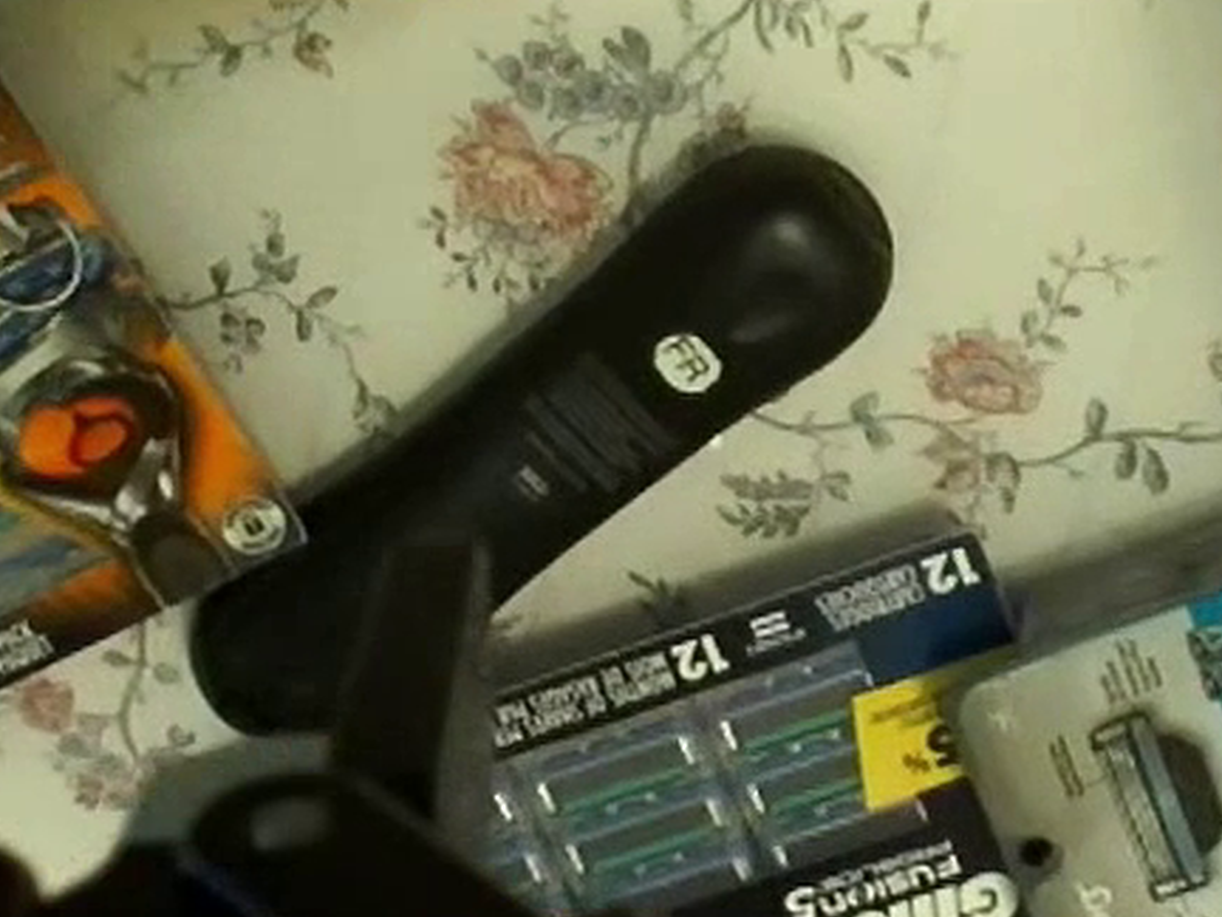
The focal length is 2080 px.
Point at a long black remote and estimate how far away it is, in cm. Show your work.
Location: (734, 290)
Endpoints: (223, 714), (860, 184)
Span in the image = √((860 − 223)² + (714 − 184)²) = 829 px
Actual span ≈ 18.8 cm
Distance from the camera = focal length × actual span / span in the image = 2080 × 18.8 / 829 = 47.2 cm
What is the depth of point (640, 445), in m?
0.45
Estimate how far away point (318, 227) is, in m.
0.46
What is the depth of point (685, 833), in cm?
49.6
